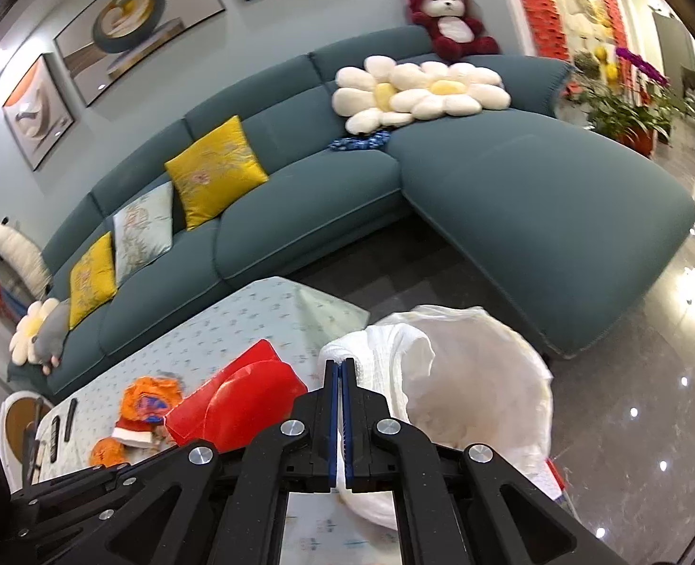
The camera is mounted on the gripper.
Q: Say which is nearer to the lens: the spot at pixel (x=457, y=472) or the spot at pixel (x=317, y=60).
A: The spot at pixel (x=457, y=472), I think.
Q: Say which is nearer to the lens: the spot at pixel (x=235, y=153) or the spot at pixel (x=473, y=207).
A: The spot at pixel (x=473, y=207), I think.
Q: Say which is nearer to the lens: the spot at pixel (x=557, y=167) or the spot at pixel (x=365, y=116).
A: The spot at pixel (x=557, y=167), I think.
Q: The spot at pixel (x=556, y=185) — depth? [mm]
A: About 514 millimeters.
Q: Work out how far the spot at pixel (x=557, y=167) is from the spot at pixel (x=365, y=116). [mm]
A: Straight line: 908 millimeters.
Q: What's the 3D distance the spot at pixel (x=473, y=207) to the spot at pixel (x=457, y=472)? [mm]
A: About 637 millimeters.
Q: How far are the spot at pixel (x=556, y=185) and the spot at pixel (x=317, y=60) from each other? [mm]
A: Best guess: 1309 millimeters.
